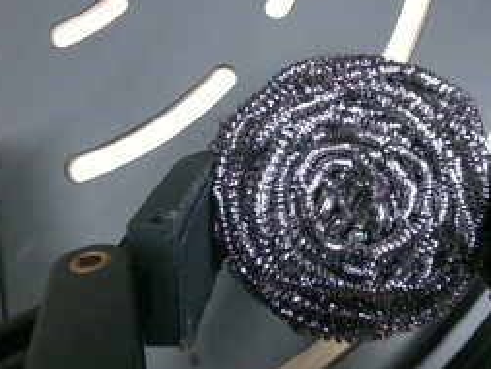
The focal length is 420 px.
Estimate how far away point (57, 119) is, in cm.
12.6
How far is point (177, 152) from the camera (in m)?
0.126
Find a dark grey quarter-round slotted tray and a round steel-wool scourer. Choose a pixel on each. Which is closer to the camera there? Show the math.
Dark grey quarter-round slotted tray: pixel (66, 98), depth ≈ 12.7 cm
Round steel-wool scourer: pixel (352, 179), depth ≈ 8.0 cm
Comparison: 8.0 < 12.7
Answer: round steel-wool scourer
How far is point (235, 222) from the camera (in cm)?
8.3
